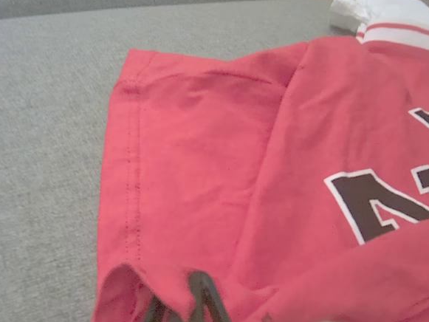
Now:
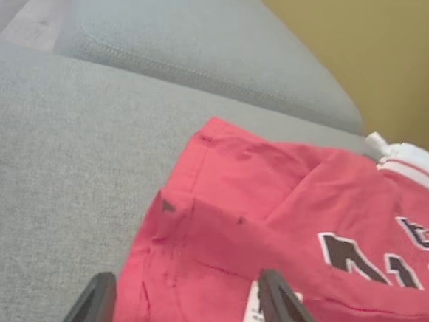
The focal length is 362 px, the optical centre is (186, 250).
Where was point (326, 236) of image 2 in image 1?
[336, 180]
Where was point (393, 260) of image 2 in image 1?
[421, 174]
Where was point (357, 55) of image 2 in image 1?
out of view
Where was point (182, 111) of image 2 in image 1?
[88, 57]
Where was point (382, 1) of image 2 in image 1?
out of view
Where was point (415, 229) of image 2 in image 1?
out of view
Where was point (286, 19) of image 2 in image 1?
out of view
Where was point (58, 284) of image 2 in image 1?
out of view
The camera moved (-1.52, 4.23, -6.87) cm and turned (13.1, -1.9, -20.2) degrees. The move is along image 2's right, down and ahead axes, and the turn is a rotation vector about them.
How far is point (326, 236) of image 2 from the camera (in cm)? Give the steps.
Match in image 1: (336, 180)
Lens distortion: small
Without the rotation = (336, 180) rotated by (-13.1, 1.9, 20.2) degrees = (351, 320)
Shift in y = 320 - 236 = 84 px
Pixels from centre = 320 - 250 = 70 px
Depth = (focal length * move down - pixels from centre * move ahead) / shift = (362 * 4.23 - 70 * (-6.87)) / 84 = (1531.26 - (-480.9)) / 84 = 2012.16 / 84 = 24.0 cm
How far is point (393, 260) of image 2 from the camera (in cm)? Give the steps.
Match in image 1: (421, 174)
Lens distortion: small
Without the rotation = (421, 174) rotated by (-13.1, 1.9, 20.2) degrees = (437, 345)
Shift in y = 345 - 260 = 85 px
Pixels from centre = 345 - 250 = 95 px
Depth = (focal length * move down - pixels from centre * move ahead) / shift = (362 * 4.23 - 95 * (-6.87)) / 85 = (1531.26 - (-652.65)) / 85 = 2183.91 / 85 = 25.7 cm
